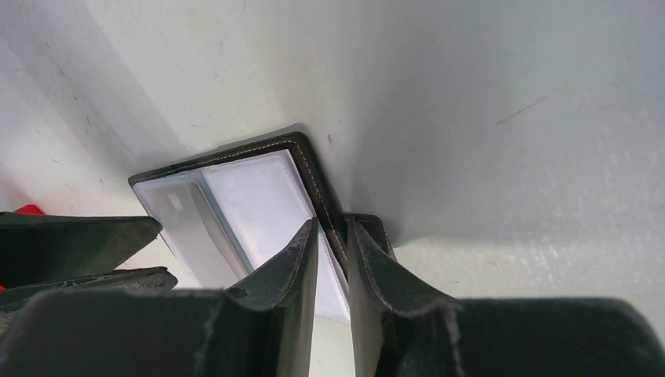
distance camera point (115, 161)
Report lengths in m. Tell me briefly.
The camera is 0.23 meters from point (115, 161).

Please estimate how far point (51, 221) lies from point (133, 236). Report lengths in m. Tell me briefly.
roughly 0.04 meters

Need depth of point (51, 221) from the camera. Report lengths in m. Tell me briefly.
Estimated at 0.19 meters.

